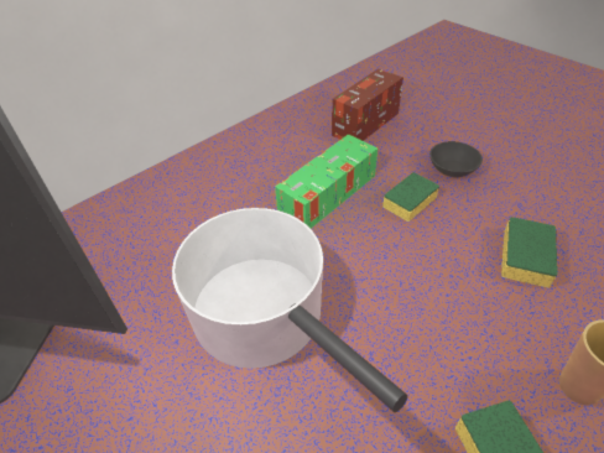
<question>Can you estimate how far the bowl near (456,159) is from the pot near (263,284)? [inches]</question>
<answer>18.8 inches.</answer>
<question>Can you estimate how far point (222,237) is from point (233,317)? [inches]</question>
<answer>4.8 inches.</answer>
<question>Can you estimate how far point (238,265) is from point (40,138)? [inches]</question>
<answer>79.4 inches.</answer>
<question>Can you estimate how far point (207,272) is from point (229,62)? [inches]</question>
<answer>92.4 inches.</answer>
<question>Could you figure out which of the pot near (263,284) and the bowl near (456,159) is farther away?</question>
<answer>The bowl.</answer>
